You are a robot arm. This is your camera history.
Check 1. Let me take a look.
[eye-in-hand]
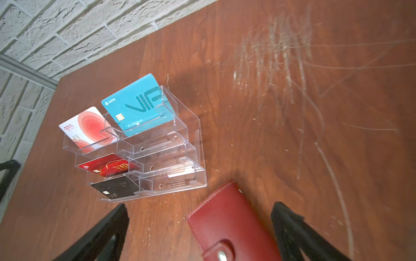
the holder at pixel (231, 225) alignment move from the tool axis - right by 3.8cm and down by 7.5cm
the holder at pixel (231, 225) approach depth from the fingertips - 3.6cm
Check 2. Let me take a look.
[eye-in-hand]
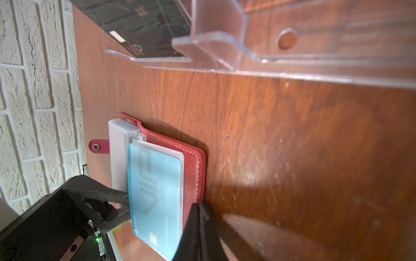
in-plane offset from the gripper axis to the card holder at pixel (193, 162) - left by 0.2cm and up by 3.0cm
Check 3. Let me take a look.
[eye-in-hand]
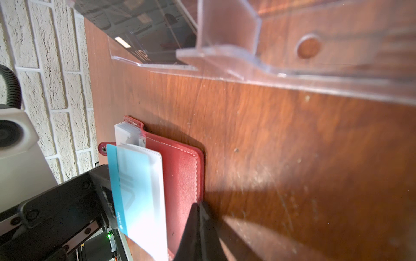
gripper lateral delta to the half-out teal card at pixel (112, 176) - left by 8.2cm
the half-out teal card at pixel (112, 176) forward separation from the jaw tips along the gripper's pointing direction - 4.6cm
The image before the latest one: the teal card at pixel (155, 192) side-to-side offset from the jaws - left by 3.2cm
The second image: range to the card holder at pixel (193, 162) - 8.8cm
